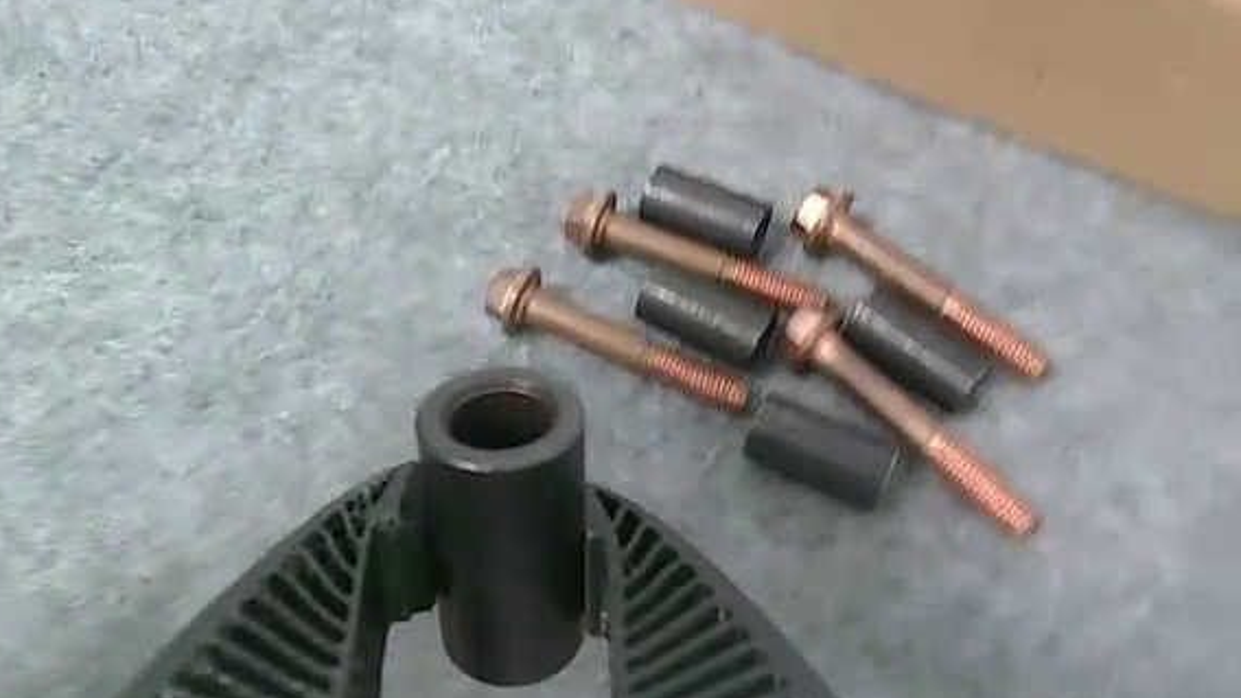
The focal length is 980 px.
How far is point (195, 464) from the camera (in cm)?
26.5
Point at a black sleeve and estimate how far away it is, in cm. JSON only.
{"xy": [500, 475], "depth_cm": 11.3}
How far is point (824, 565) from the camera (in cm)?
23.8
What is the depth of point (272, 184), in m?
0.310
